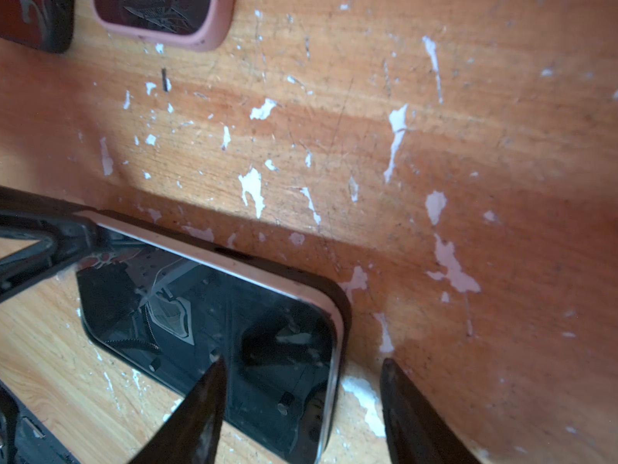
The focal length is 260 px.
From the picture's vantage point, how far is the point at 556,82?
7.0 centimetres

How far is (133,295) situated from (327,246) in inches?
3.81

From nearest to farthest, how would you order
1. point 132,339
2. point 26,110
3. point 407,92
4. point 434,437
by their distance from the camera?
point 434,437
point 407,92
point 132,339
point 26,110

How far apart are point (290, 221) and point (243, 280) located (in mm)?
29

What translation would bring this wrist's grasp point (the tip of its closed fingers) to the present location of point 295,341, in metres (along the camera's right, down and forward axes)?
(-0.002, -0.012, -0.003)

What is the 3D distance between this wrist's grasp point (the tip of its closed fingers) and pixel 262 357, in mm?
16

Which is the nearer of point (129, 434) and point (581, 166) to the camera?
point (581, 166)

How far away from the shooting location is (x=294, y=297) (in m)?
0.09

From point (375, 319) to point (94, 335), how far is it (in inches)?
6.27

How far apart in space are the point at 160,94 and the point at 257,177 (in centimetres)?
6.4

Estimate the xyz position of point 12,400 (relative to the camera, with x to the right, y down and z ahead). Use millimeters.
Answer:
(-279, 149, 243)

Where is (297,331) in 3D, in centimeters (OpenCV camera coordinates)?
(-0.4, 3.2, 9.1)

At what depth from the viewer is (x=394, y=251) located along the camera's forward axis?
0.303 feet

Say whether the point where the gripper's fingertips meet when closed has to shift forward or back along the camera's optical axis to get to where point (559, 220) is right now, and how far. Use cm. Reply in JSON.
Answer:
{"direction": "back", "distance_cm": 2.1}

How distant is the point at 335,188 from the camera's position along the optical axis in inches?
3.81

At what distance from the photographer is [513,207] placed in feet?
0.26

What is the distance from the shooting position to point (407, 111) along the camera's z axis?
8.4 cm

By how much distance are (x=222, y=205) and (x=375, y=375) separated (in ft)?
0.30

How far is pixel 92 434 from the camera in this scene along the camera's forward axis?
19.3 centimetres

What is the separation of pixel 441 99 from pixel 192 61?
0.10m

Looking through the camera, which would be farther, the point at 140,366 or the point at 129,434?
the point at 129,434

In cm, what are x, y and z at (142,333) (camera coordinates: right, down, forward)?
(-8.3, 4.7, 12.9)

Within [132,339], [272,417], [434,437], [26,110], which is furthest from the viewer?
[26,110]

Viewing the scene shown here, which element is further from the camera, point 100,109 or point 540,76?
point 100,109

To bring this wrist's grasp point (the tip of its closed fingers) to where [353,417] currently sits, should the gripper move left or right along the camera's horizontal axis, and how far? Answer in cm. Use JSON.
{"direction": "right", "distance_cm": 2.1}

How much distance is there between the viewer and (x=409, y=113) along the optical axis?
84mm

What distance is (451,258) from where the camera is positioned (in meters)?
0.09
